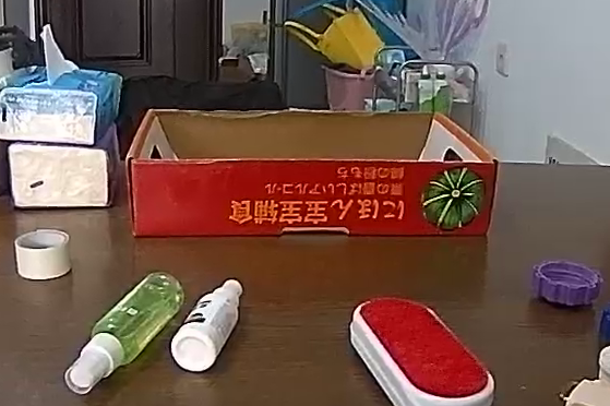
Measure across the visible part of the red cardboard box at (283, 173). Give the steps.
True size ≈ 32.4 cm
Endpoints: (129, 173), (497, 173)
Apparent size = 497 - 129 = 368 px
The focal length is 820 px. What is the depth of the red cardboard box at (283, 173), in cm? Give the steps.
Depth = focal length × true size / apparent size = 820 × 32.4 / 368 = 72.2 cm
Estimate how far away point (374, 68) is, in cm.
269.5
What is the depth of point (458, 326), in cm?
56.2
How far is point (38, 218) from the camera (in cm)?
75.3
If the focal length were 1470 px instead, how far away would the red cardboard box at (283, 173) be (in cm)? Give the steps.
Depth = focal length × true size / apparent size = 1470 × 32.4 / 368 = 129.4 cm
